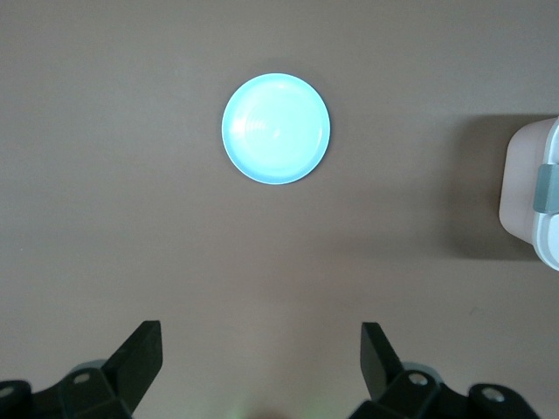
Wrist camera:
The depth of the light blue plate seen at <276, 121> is 587 mm.
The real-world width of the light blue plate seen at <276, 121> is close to 185 mm.
